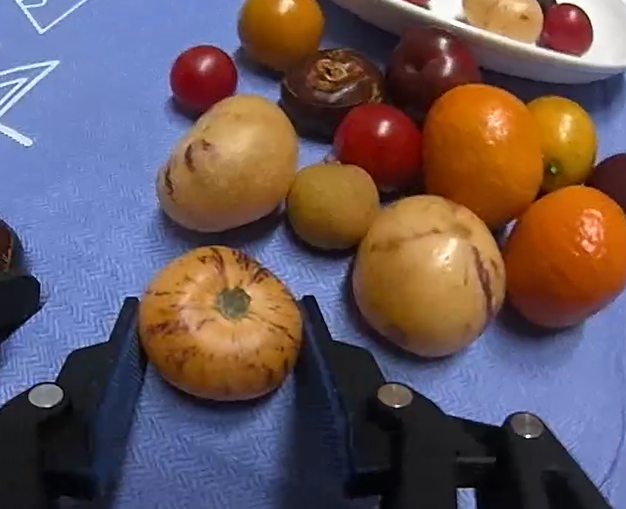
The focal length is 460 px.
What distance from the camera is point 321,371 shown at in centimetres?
9.7

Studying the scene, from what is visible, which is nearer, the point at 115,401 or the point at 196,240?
the point at 115,401

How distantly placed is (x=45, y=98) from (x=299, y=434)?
0.176 metres

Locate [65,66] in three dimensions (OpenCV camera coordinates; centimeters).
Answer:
(-11.9, -9.1, 18.3)

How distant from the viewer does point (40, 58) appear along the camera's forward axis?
0.609 feet

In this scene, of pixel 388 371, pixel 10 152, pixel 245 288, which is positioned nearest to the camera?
pixel 245 288

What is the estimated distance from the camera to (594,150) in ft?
0.485

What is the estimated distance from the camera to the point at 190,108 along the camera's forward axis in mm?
166

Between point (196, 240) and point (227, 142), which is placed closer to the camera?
point (227, 142)

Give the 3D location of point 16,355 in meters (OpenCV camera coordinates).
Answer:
(-0.088, 0.034, 0.114)

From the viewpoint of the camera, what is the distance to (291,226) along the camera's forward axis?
0.491 ft

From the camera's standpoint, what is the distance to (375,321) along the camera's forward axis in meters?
0.123

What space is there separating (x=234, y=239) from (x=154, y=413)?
0.061 metres

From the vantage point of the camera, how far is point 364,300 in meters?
0.123

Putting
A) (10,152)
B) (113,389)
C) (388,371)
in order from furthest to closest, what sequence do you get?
(10,152) → (388,371) → (113,389)

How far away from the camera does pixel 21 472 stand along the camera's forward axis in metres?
0.054

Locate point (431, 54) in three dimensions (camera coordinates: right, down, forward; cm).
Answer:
(4.7, -7.2, 15.5)

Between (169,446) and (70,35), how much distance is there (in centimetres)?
21.1

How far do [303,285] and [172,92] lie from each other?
0.303 ft

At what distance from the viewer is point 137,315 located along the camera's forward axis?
4.24 inches

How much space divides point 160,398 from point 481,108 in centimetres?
12.7

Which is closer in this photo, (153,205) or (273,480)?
(273,480)

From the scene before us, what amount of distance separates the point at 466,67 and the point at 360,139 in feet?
0.184
